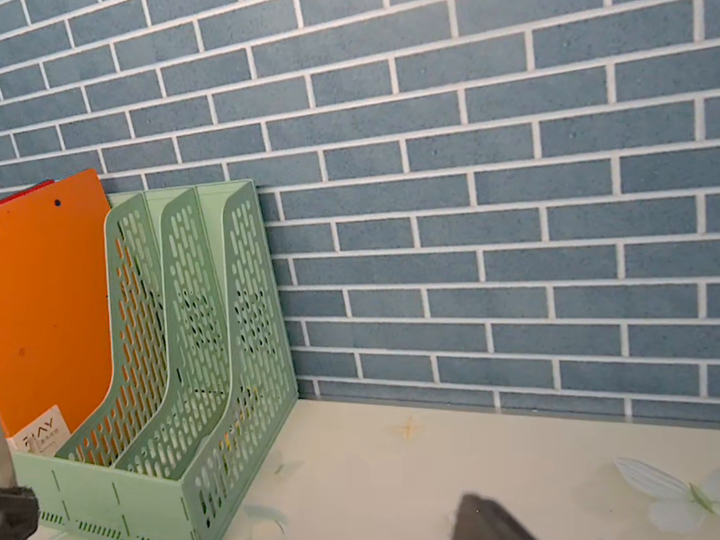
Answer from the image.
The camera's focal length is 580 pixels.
Of the spot at x=597, y=221 and the spot at x=683, y=12, which one is farther from the camera?
a. the spot at x=597, y=221 b. the spot at x=683, y=12
Answer: a.
Of the spot at x=433, y=350 and the spot at x=35, y=225, which one is farther from the camera?
a. the spot at x=433, y=350 b. the spot at x=35, y=225
Answer: a.
Distance of the spot at x=424, y=131 from camera < 400 mm?
a. No b. Yes
Answer: a.
